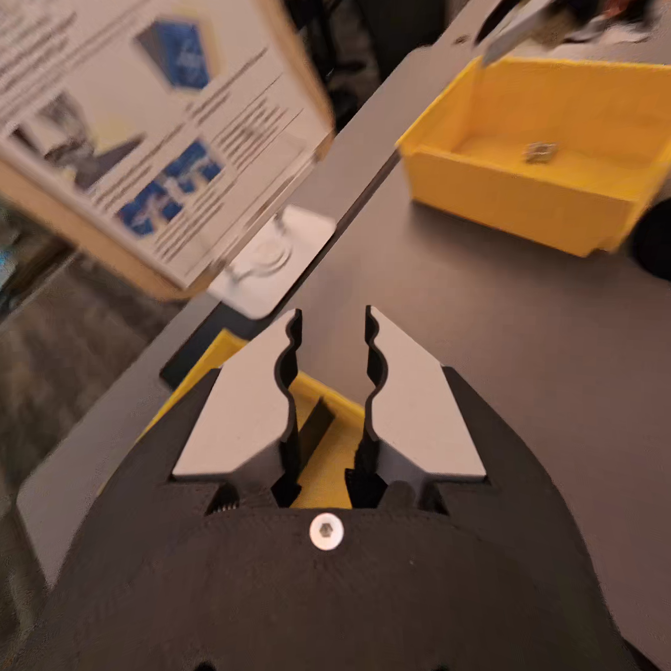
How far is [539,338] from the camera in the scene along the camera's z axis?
0.339 metres

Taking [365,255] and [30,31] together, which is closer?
[30,31]

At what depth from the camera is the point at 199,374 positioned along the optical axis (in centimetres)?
32.7

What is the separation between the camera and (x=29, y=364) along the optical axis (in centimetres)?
171.1

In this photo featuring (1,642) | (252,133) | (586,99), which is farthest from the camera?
(1,642)

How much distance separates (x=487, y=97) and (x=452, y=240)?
255 millimetres

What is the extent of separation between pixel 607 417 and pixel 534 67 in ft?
1.556

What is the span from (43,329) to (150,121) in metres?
2.315

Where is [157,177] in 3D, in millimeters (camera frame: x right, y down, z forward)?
(-180, -160, 285)

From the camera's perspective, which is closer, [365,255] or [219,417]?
[219,417]

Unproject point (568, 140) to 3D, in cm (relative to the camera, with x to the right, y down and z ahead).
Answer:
(35.7, -29.9, 43.2)

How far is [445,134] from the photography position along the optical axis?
0.465 m

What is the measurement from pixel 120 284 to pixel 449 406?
2.243m

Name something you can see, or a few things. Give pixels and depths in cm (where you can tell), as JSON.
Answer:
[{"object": "yellow bin", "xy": [319, 461], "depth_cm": 34.2}, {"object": "grey table", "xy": [490, 363], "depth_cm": 34.2}, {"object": "clear stand", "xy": [152, 120]}]

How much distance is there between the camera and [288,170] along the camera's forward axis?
0.360 metres

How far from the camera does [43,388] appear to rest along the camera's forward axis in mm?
1589

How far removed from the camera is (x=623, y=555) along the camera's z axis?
9.74 inches

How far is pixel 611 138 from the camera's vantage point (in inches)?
15.73
